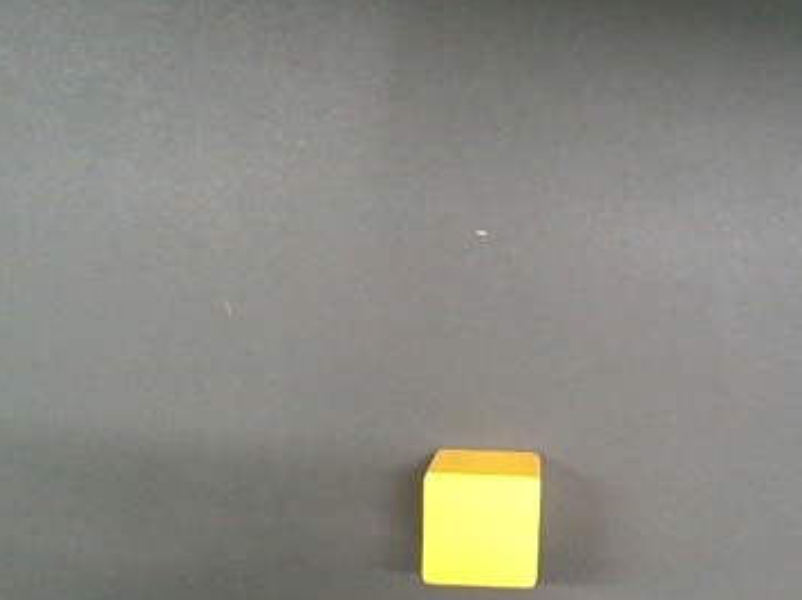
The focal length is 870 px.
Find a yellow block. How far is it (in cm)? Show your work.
Location: (480, 493)
Edges: (425, 517), (539, 520)
Size in pixels = √((539 - 425)² + (520 - 517)²) = 114 px
Actual size ≈ 4.9 cm
Distance = focal length × actual size / size in pixels = 870 × 4.9 / 114 = 37.4 cm
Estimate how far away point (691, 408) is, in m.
0.411
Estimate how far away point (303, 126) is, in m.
0.394
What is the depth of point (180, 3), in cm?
38.7
